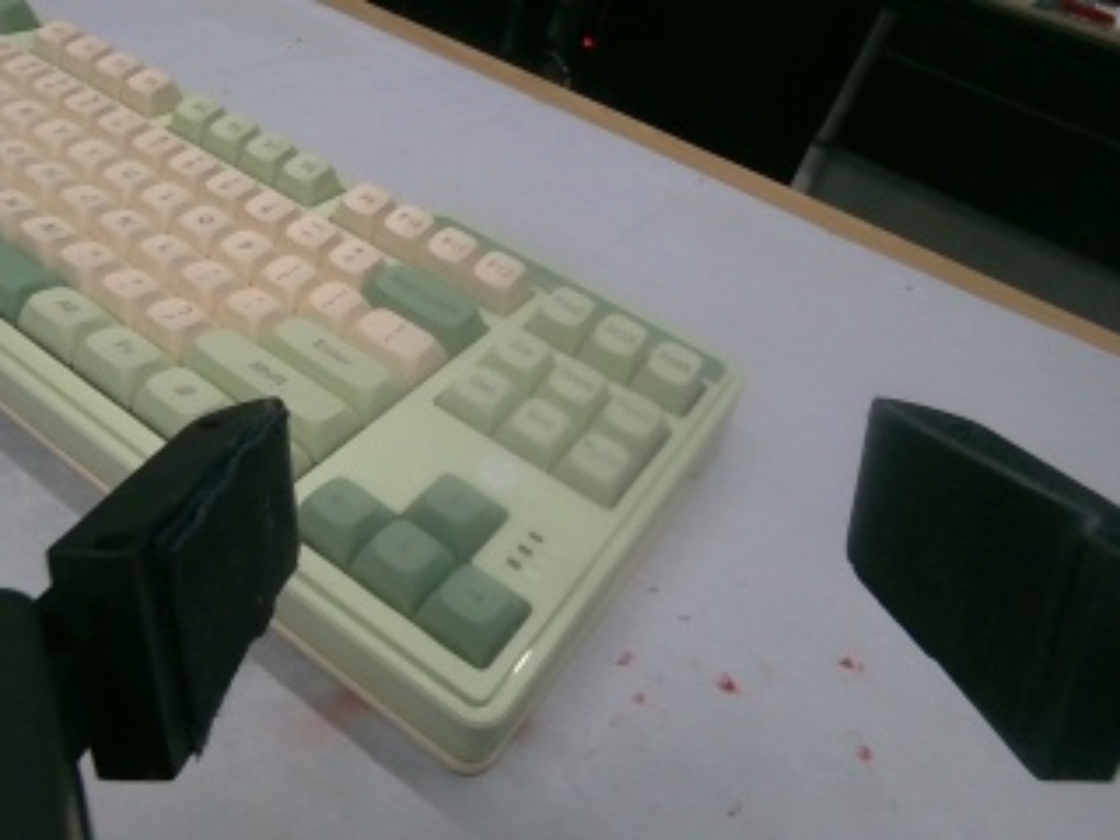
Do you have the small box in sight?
No

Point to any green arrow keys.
column 421, row 554

